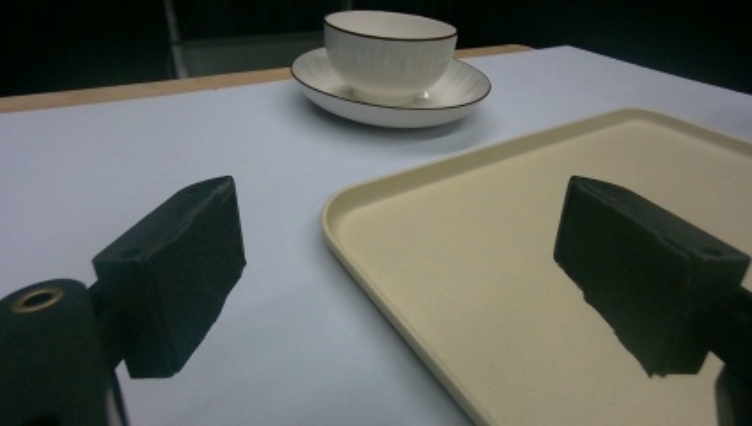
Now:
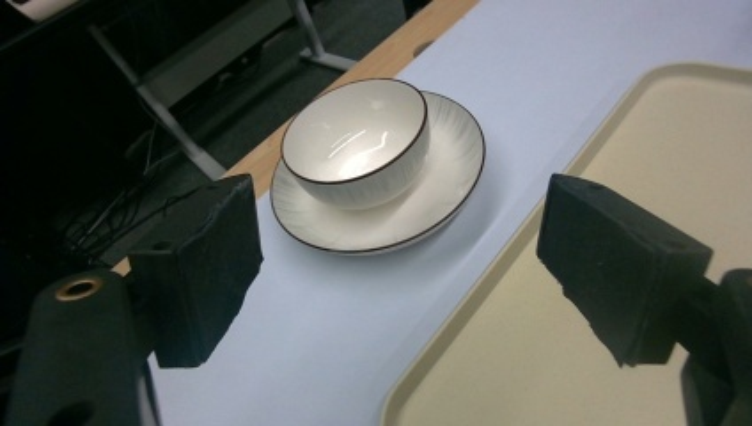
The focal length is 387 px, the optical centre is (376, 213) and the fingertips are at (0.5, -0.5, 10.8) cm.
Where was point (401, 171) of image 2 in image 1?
[421, 59]
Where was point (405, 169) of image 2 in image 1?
[424, 60]
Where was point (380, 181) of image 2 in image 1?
[401, 55]
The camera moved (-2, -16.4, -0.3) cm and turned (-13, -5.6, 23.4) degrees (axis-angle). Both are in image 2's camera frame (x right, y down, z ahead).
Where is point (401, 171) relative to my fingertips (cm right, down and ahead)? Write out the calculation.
Same point in image 1: (421, 59)
Lens distortion: small
Corrected for the turn = (421, 59) rotated by (13, 5.6, -23.4) degrees = (373, -69)
Parallax in y = -69 - 171 = -240 px
Pixels from centre = -69 - 213 = -282 px
Depth = (focal length * move down - pixels from centre * move ahead) / parallax = (387 * (-16.4) - (-282) * (-0.3)) / (-240) = (-6346.8 - 84.6) / (-240) = -6431.4 / (-240) = 26.8 cm
Right of the camera = (x - centre x) * depth / focal length = (401 - 376) * 26.8 / 387 = 1.7 cm
Down from the camera = (y - centre y) * depth / focal length = (171 - 213) * 26.8 / 387 = -2.9 cm
Offset = (right, down, depth) - fingertips = (1.7, -2.9, 26.8) - (0.5, -0.5, 10.8) = (1.2, -2.4, 16.0) cm
Between the fingers? no
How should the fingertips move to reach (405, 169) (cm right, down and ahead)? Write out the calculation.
Same point in image 1: (424, 60)
Lens distortion: small
Corrected for the turn = (424, 60) rotated by (13, 5.6, -23.4) degrees = (377, -70)
Parallax in y = -70 - 169 = -239 px
Pixels from centre = -70 - 213 = -283 px
Depth = (focal length * move down - pixels from centre * move ahead) / parallax = (387 * (-16.4) - (-283) * (-0.3)) / (-239) = (-6346.8 - 84.9) / (-239) = -6431.7 / (-239) = 26.9 cm
Right of the camera = (x - centre x) * depth / focal length = (405 - 376) * 26.9 / 387 = 2.0 cm
Down from the camera = (y - centre y) * depth / focal length = (169 - 213) * 26.9 / 387 = -3.1 cm
Offset = (right, down, depth) - fingertips = (2.0, -3.1, 26.9) - (0.5, -0.5, 10.8) = (1.5, -2.6, 16.1) cm
Between the fingers? no
